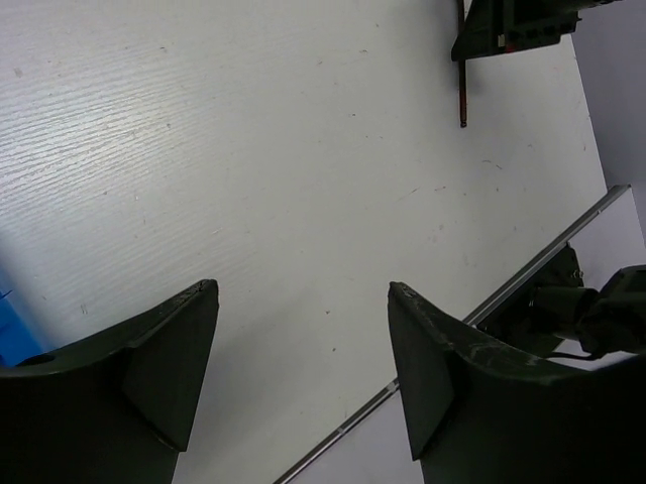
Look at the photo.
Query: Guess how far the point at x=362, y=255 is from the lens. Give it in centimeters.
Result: 36.8 cm
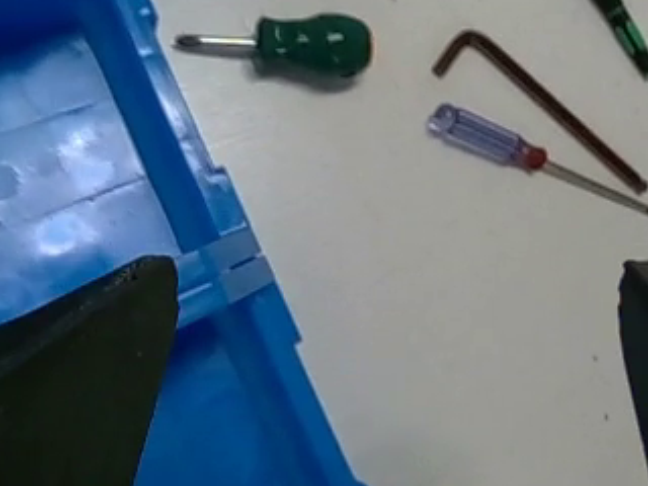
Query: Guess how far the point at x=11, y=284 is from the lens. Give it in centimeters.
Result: 36.6 cm
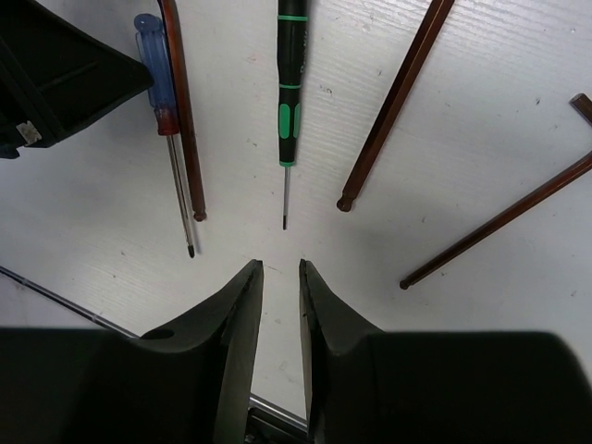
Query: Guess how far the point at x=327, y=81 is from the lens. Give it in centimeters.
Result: 21.2 cm
